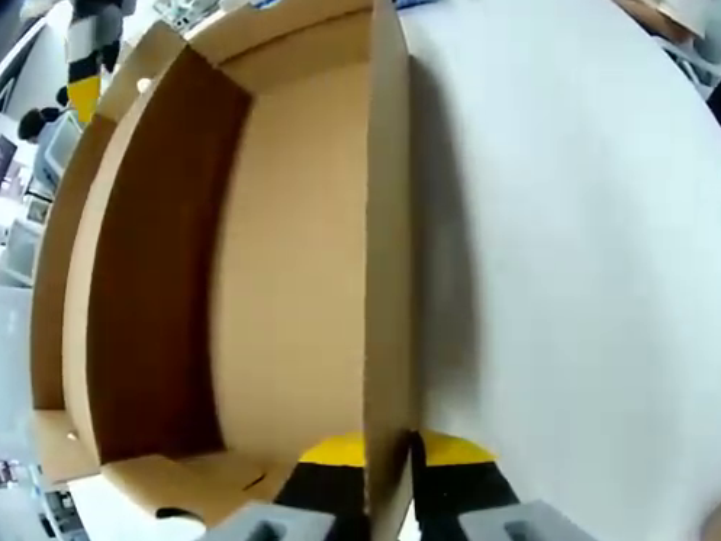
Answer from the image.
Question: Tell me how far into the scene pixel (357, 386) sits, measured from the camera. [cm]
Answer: Depth: 15.1 cm.

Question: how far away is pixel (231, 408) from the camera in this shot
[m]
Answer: About 0.175 m.

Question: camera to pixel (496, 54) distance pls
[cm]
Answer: Approximately 17.4 cm.

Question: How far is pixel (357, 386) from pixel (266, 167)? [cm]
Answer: Somewhere around 15.8 cm.

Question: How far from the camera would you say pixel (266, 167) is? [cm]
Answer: 20.4 cm or so.

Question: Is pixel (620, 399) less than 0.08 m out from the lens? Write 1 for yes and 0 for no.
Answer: 0

